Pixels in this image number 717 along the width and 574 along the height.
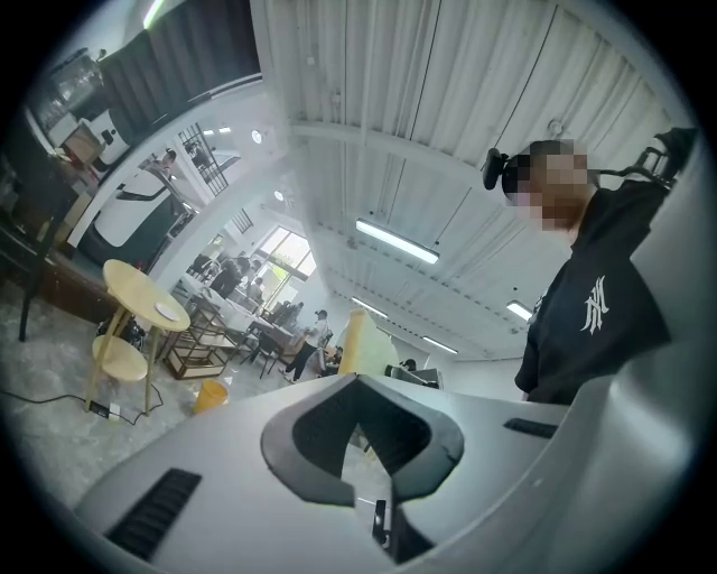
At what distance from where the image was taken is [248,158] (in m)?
5.31

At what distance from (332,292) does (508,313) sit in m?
4.76

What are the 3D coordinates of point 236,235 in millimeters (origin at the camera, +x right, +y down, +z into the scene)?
(-4793, -2080, 5756)

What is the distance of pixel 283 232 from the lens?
6.04m

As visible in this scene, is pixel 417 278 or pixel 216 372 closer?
pixel 216 372

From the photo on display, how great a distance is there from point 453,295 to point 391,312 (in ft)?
6.82

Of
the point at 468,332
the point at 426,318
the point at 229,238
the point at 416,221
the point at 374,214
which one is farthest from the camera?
the point at 229,238

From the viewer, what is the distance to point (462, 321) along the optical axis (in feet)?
11.85

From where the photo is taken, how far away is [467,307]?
9.418 feet

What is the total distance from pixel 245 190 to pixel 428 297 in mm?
3648

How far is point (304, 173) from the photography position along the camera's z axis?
2069 mm

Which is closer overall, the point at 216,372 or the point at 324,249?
the point at 216,372

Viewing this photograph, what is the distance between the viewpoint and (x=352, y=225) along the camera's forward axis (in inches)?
110.09

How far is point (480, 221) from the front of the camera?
63.08 inches

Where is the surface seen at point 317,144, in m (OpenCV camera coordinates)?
(-0.501, -1.793, 1.708)

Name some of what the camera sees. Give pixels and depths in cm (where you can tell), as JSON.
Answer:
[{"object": "round wooden table", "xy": [139, 293]}, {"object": "bread", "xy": [361, 341], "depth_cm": 18.0}]

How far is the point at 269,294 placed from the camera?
5.19m

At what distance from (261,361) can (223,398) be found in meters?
2.36
